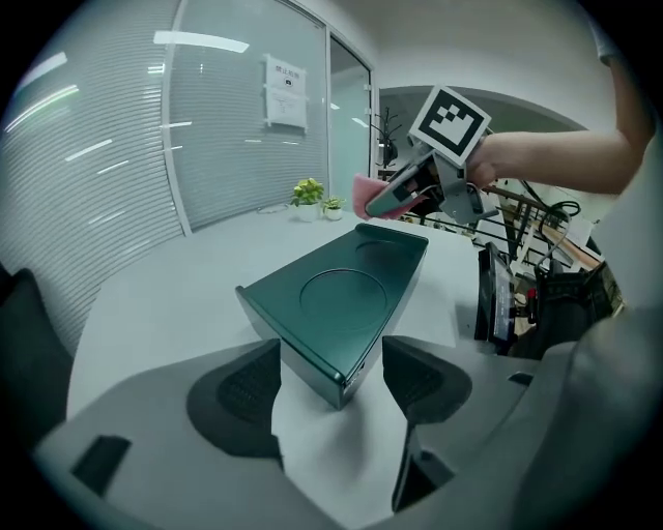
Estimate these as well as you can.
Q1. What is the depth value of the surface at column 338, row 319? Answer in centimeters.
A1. 11.4 cm.

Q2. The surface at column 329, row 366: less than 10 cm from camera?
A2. Yes.

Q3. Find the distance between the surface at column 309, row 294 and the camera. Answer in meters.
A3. 0.142 m.

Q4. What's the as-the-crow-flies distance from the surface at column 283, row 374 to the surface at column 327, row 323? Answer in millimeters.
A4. 79 mm.

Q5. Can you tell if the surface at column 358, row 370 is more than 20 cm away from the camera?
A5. No.

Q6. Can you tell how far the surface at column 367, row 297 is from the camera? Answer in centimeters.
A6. 13.3 cm.

